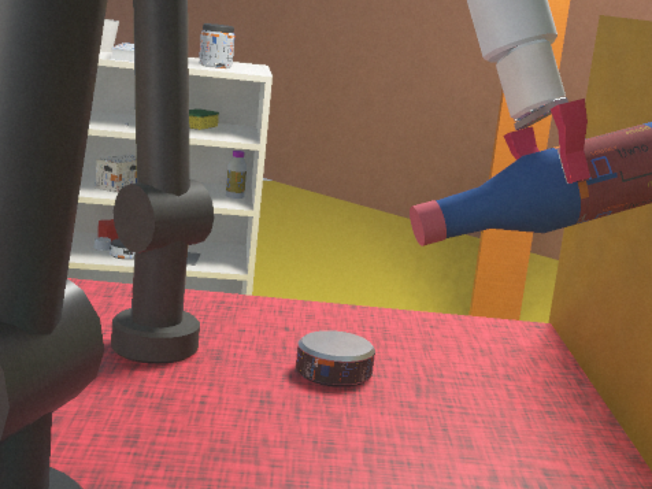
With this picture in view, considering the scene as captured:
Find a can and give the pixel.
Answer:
[334,358]

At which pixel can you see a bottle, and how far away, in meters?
(608,188), 0.710 meters

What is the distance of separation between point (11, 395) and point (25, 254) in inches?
3.42

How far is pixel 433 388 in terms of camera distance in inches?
42.50

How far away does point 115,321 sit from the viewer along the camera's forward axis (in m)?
1.084

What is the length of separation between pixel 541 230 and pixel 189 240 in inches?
18.24

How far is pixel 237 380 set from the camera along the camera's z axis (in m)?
1.049

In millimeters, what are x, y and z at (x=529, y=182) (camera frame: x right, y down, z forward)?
(146, -44, 704)

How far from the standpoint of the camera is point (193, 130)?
251.5 cm

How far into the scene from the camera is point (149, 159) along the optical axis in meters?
1.035

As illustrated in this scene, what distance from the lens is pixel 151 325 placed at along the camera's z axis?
3.522 feet

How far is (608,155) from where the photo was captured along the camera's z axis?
71.2 cm

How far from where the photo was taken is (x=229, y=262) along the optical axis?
2.599 meters

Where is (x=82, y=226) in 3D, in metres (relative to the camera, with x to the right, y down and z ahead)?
(-0.661, -0.049, 2.727)
